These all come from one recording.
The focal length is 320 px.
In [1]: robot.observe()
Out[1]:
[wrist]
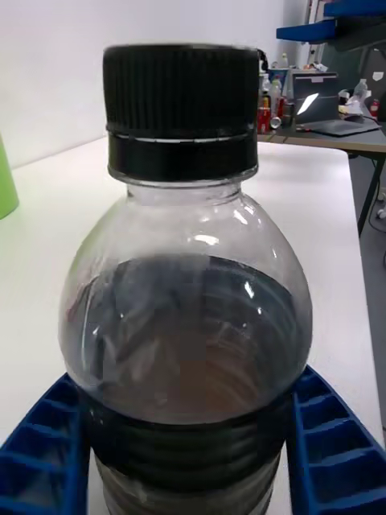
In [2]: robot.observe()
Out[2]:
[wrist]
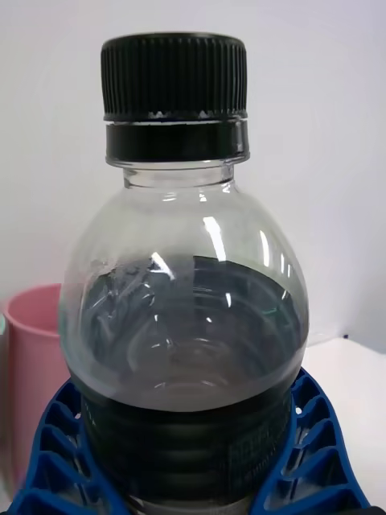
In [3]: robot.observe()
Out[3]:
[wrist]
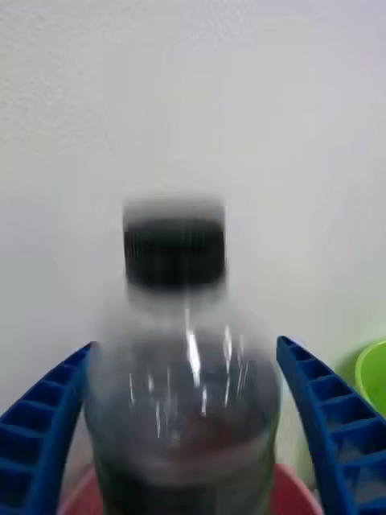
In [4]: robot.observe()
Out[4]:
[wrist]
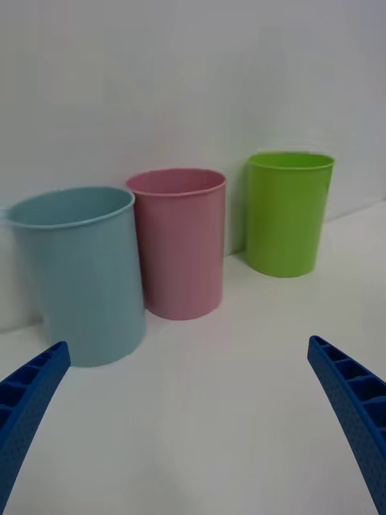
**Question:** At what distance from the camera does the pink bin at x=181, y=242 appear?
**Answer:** 470 millimeters

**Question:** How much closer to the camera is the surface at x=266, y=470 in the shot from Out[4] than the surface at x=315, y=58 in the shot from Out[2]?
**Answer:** 231 millimeters

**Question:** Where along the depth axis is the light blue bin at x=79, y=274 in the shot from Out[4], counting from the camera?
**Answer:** 379 millimeters

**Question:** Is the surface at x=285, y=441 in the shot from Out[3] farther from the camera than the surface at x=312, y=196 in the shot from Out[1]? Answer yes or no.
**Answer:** no

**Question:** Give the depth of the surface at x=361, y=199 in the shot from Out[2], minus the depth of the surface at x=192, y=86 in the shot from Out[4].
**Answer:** 245 millimeters

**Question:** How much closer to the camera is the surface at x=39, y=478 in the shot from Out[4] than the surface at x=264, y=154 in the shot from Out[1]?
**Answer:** 415 millimeters

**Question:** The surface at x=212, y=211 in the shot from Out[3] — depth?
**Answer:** 186 millimeters

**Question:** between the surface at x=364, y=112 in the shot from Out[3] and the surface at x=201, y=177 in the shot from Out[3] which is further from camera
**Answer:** the surface at x=364, y=112 in the shot from Out[3]

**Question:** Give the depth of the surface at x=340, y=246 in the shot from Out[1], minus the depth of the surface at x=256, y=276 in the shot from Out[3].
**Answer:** 153 millimeters

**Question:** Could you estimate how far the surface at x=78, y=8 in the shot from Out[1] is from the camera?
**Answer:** 658 millimeters

